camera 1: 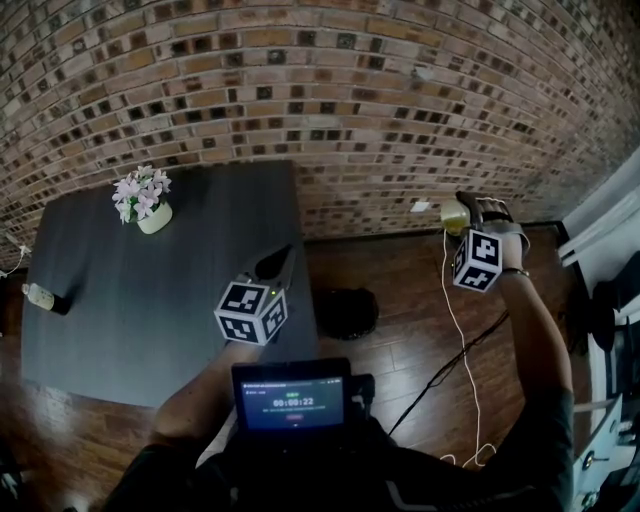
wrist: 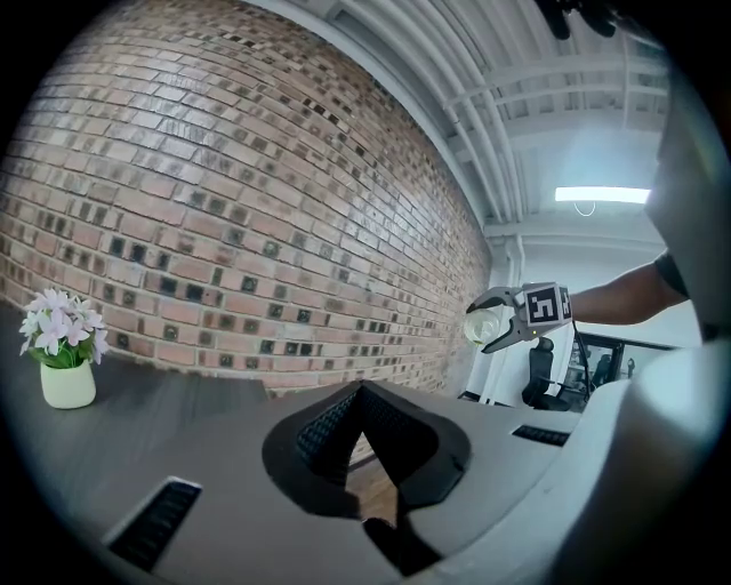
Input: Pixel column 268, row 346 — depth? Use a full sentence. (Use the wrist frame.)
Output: The distance from the camera to pixel column 268, row 346 comes out to 497 mm.
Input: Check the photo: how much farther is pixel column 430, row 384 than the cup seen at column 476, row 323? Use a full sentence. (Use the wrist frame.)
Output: Along the optical axis, pixel column 430, row 384 is offset behind the cup seen at column 476, row 323 by 989 mm.
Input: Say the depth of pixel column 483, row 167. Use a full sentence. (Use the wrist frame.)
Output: The range from the camera to pixel column 483, row 167 is 1243 mm.
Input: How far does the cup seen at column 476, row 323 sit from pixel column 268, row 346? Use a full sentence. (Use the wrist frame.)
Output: The direct distance between pixel column 268, row 346 and the cup seen at column 476, row 323 works out to 583 mm.
